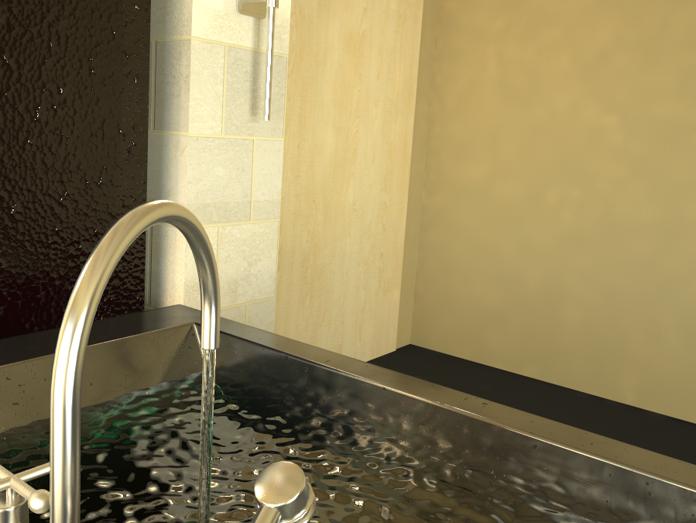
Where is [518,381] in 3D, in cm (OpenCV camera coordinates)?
(93, 65, 376)

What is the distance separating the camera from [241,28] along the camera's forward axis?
2.35 meters

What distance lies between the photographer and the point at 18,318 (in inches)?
75.3

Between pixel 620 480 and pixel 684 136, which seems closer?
pixel 620 480

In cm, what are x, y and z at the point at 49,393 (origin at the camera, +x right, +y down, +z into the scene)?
(-64, 28, 149)

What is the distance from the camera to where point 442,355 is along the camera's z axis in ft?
13.5

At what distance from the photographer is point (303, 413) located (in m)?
1.58

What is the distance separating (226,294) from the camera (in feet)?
8.21

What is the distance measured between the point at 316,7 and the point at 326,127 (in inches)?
21.7

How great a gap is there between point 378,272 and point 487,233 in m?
0.66

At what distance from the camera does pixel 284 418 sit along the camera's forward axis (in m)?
1.54

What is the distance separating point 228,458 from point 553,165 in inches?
109

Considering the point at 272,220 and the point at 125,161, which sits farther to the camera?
the point at 272,220

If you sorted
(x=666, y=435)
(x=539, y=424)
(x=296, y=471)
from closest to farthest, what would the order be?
1. (x=296, y=471)
2. (x=539, y=424)
3. (x=666, y=435)

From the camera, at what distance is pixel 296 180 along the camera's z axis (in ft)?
10.5

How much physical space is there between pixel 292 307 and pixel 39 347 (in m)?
1.81

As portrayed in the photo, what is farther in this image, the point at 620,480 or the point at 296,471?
the point at 620,480

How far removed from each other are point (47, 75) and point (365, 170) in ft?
6.47

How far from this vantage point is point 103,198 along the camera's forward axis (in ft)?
6.74

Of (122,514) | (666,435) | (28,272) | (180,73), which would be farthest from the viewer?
(666,435)

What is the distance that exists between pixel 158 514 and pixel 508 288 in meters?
2.99

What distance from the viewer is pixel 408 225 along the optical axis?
4.06 metres

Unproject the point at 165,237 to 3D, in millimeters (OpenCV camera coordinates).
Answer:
(-631, -83, 2373)
